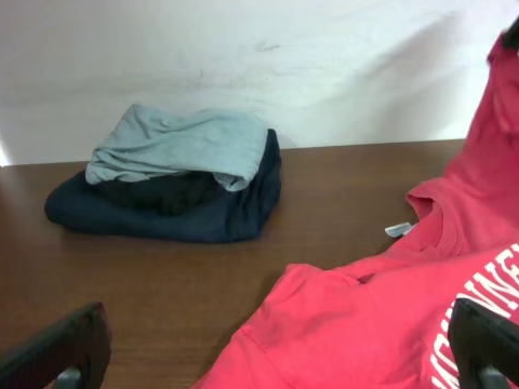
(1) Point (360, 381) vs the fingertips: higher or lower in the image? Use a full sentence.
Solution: Point (360, 381) is lower in the image.
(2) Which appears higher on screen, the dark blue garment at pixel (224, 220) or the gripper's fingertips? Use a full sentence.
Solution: In the shot, the dark blue garment at pixel (224, 220) appears higher than the gripper's fingertips.
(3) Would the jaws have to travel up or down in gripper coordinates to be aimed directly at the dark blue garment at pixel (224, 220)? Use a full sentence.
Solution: In the gripper frame, the vertical direction toward the dark blue garment at pixel (224, 220) is down.
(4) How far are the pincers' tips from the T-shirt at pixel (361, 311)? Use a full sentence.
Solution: The separation between the fingertips and the T-shirt at pixel (361, 311) measures 19.4 centimetres.
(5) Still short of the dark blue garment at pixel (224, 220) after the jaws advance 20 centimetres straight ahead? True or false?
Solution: True.
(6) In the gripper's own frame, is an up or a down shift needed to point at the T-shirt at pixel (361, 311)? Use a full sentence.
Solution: To aim directly at the T-shirt at pixel (361, 311), the end effector must shift, in its own frame, down.
